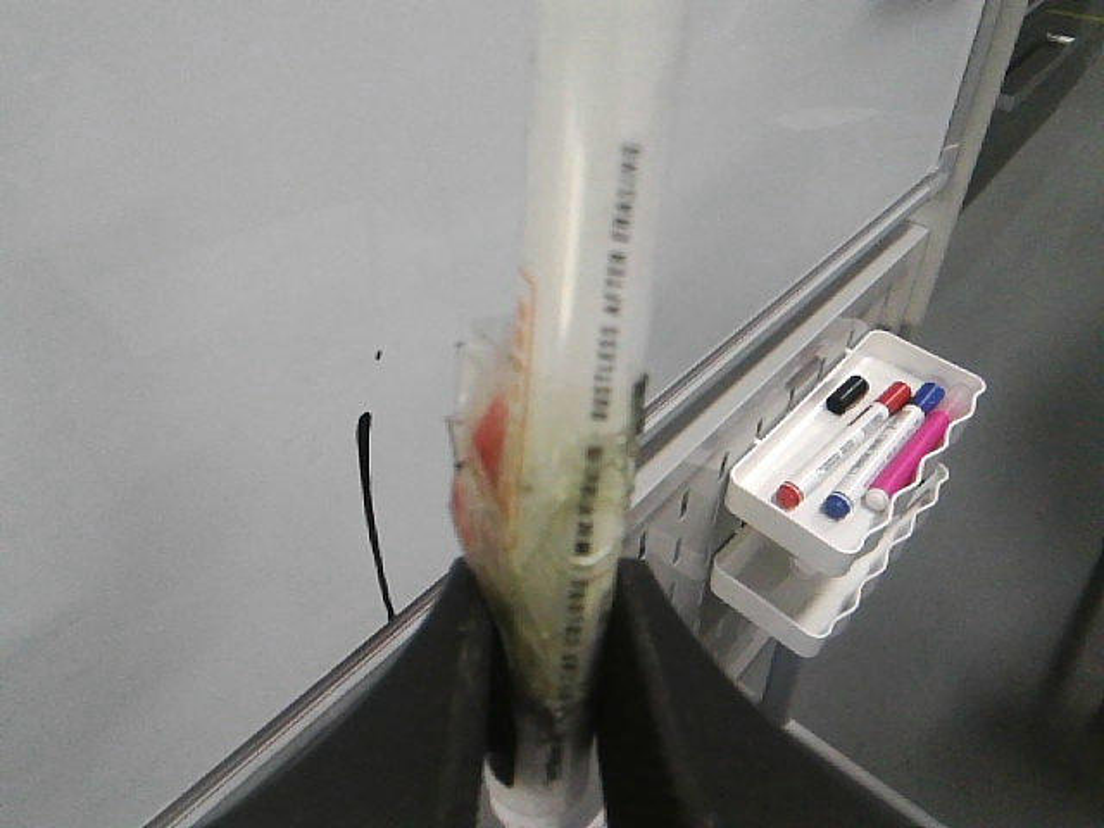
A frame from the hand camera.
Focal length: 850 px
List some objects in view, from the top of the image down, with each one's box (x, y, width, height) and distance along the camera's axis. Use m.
whiteboard: [0, 0, 982, 828], 0.182 m
white plastic tray: [726, 331, 259, 245], 0.498 m
black marker cap: [826, 374, 43, 42], 0.600 m
red marker: [775, 381, 138, 130], 0.574 m
blue marker: [821, 383, 124, 138], 0.525 m
pink marker: [864, 386, 105, 125], 0.540 m
white plastic tray: [711, 464, 238, 193], 0.586 m

